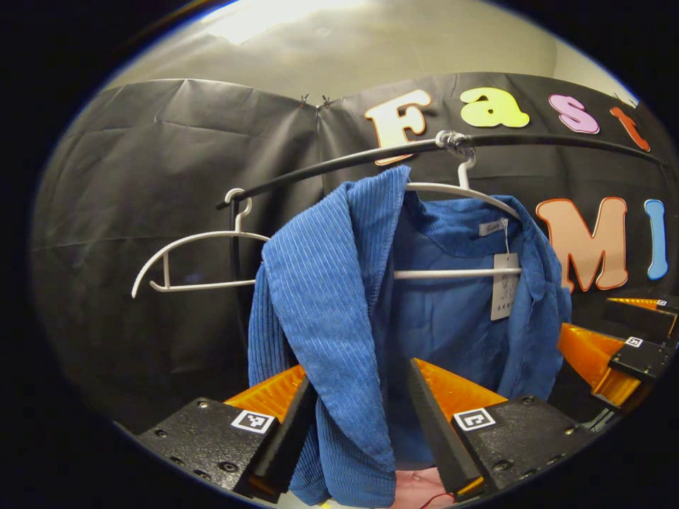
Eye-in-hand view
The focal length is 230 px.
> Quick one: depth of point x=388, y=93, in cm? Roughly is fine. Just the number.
67
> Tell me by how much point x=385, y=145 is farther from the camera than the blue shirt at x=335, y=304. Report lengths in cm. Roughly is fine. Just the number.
55
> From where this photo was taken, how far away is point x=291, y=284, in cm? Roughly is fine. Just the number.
14
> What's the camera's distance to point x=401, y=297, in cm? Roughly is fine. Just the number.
21
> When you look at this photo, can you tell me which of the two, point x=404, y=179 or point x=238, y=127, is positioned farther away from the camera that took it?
point x=238, y=127
